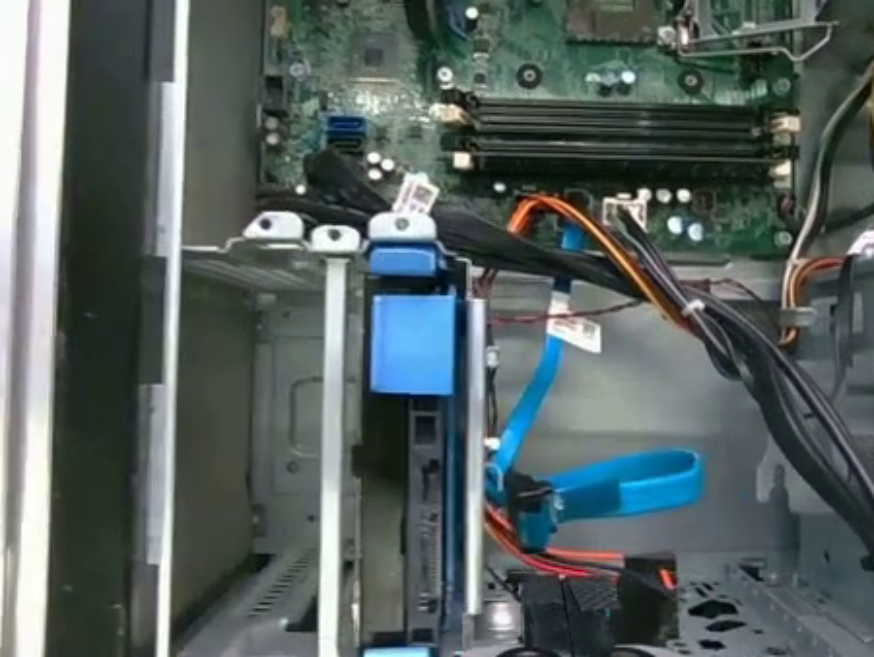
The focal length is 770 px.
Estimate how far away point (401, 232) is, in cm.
20.5
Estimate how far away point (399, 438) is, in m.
0.208
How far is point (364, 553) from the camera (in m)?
0.206
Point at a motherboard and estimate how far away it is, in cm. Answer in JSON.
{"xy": [507, 18], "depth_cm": 35.4}
